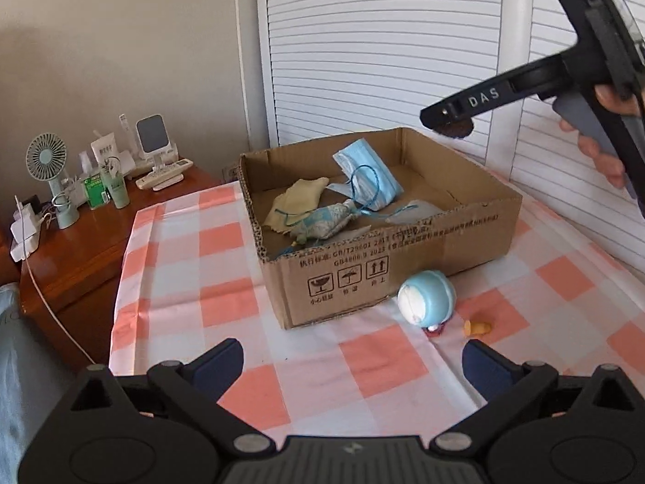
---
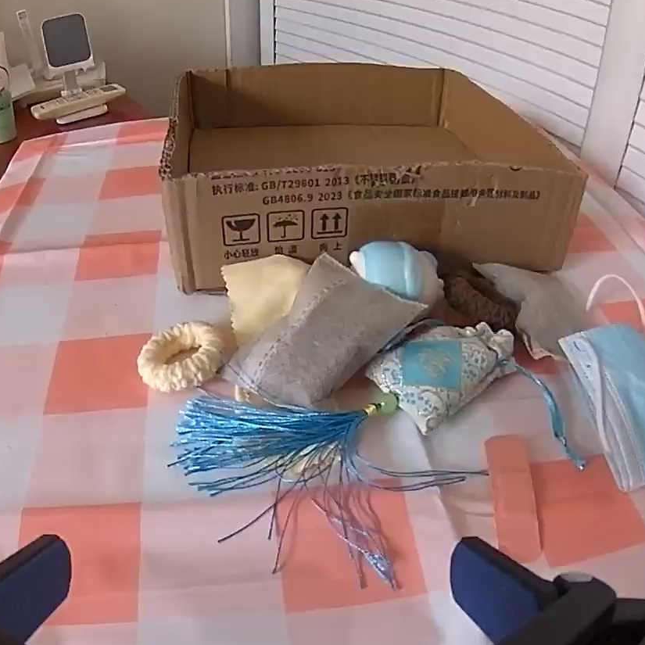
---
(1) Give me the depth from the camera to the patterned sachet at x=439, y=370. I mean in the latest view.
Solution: The distance between the lens and the patterned sachet at x=439, y=370 is 0.262 m.
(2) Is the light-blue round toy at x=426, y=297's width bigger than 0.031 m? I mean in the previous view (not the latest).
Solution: Yes
